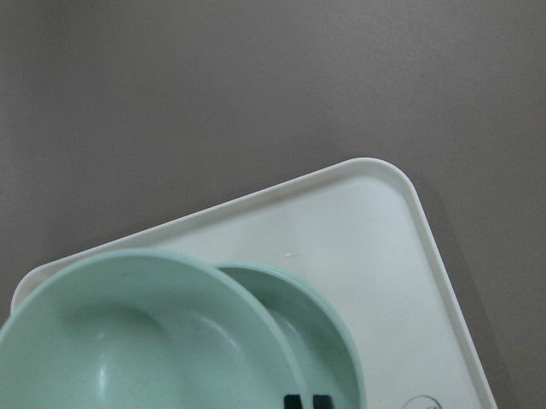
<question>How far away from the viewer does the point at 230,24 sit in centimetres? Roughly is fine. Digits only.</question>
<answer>30</answer>
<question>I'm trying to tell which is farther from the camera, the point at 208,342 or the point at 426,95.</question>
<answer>point at 426,95</answer>
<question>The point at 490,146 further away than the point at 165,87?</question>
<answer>no</answer>
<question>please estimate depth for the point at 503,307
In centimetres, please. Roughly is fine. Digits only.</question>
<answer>25</answer>
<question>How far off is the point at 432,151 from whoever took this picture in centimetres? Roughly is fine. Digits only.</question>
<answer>27</answer>
